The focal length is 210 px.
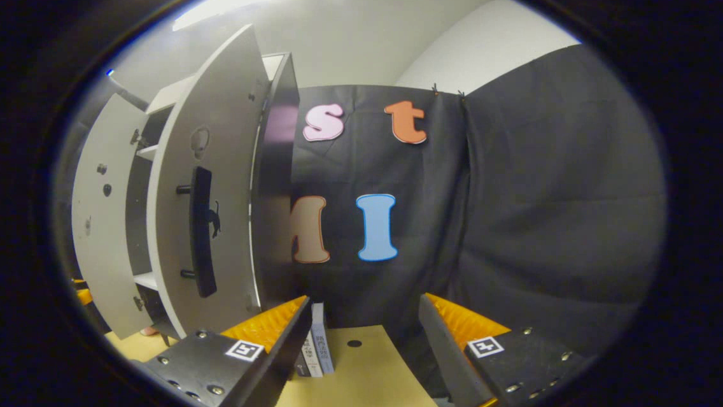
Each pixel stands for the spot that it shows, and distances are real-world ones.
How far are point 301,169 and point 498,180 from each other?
2.844ft

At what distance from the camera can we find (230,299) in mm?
238

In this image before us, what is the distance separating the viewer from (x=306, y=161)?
885mm

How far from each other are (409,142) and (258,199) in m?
0.748

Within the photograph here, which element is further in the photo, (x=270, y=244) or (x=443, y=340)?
(x=270, y=244)

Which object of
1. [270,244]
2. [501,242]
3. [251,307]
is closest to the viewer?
[251,307]

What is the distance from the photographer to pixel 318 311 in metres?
0.546

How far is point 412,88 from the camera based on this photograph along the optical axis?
0.948 metres

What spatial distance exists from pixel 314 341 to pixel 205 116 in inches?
23.97

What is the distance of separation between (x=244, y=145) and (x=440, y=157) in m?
0.826

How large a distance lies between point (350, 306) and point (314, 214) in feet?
1.677

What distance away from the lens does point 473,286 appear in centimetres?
77.9

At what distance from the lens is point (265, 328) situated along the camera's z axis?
3.31 inches

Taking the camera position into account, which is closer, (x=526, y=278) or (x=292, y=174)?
(x=526, y=278)

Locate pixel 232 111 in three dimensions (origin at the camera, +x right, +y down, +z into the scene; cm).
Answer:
(-21.8, -18.2, 26.2)

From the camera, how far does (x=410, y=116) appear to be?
912mm

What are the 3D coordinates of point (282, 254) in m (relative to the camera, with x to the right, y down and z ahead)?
(-0.241, 0.173, 0.571)

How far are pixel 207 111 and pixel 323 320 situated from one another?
62.6 cm

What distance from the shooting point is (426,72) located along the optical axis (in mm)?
1368

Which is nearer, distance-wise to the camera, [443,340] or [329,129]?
[443,340]

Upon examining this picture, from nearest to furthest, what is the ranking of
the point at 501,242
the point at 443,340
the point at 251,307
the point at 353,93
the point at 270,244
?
the point at 443,340, the point at 251,307, the point at 270,244, the point at 501,242, the point at 353,93

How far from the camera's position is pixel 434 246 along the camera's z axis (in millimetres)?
862

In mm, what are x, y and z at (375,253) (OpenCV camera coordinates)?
(62, 245, 860)
